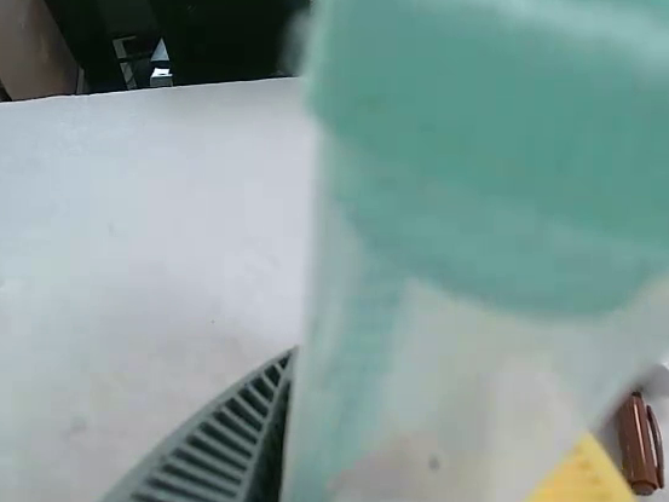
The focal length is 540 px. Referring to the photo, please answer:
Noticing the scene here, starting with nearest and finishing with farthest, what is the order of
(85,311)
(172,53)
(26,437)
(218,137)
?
(26,437), (85,311), (218,137), (172,53)

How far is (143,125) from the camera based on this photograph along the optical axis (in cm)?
41.5

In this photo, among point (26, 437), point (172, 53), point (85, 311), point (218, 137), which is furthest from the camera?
point (172, 53)

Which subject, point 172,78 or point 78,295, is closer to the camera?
point 78,295

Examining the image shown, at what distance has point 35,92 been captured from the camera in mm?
1056

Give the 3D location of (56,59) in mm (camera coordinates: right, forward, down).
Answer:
(-604, 1203, -415)

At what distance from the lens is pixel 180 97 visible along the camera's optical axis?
0.442m

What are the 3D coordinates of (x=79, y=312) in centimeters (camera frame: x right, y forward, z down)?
(-13.5, 29.1, 3.3)

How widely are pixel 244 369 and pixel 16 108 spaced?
0.313 meters

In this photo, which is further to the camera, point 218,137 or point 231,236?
point 218,137

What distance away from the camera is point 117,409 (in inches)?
9.89

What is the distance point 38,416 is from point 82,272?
0.089 m

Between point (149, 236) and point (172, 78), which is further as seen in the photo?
point (172, 78)

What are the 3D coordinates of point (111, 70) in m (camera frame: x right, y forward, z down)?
(-0.591, 1.472, -0.479)

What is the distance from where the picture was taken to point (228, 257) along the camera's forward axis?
319mm

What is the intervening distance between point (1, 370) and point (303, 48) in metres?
0.456

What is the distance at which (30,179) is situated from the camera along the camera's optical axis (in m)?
0.371

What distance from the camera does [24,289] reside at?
30.4cm

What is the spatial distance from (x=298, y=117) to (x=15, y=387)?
0.261m

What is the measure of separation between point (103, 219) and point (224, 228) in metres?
0.077

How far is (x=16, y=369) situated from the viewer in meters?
0.267

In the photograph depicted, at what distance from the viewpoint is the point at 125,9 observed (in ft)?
4.851

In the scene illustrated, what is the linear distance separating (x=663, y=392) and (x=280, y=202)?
0.233 metres
